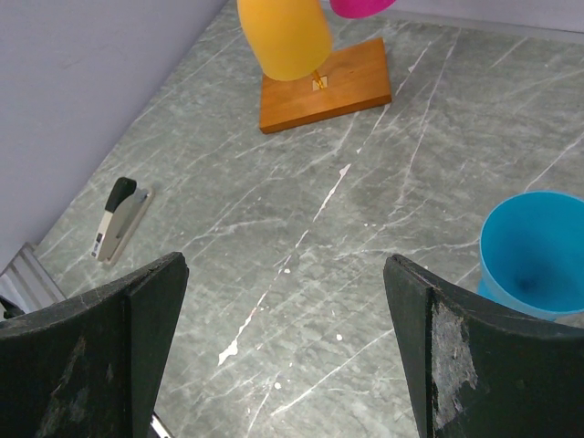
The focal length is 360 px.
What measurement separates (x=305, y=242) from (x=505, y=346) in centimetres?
42.7

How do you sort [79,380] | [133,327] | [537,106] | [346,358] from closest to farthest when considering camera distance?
1. [79,380]
2. [133,327]
3. [346,358]
4. [537,106]

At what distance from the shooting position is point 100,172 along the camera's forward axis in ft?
2.412

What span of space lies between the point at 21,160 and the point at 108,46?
26.9 cm

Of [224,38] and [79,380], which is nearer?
[79,380]

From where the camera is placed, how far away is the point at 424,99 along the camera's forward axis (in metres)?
0.513

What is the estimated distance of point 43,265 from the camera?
0.690 meters

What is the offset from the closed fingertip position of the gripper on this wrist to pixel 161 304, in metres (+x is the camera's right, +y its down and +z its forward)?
(-0.043, 0.012, -0.031)

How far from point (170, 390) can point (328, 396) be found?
224 millimetres

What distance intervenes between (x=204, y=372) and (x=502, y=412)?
464 millimetres

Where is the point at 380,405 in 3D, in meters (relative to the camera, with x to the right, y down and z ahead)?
(0.087, 0.202, 0.380)

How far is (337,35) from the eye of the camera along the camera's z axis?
0.635 m

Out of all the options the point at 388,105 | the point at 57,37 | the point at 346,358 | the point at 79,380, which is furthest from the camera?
the point at 57,37

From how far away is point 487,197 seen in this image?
1.393 feet

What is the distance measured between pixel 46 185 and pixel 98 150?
120mm

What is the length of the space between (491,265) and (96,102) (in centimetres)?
74.8

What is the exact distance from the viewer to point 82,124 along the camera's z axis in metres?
0.706

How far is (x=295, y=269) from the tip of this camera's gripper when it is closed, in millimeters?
337

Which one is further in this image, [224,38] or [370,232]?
[224,38]

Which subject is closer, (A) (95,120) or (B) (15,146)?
(B) (15,146)

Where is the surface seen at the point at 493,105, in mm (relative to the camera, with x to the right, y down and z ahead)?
(256, -147, 469)

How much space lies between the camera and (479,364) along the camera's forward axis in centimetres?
7.6

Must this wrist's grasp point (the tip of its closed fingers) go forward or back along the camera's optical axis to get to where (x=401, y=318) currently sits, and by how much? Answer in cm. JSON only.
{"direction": "back", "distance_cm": 2.0}

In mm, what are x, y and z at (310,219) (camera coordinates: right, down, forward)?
(17, 4, 504)

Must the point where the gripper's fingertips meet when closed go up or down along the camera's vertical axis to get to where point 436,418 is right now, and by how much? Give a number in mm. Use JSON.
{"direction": "down", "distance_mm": 39}

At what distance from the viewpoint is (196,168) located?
0.631 metres

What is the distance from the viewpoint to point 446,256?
1.364 ft
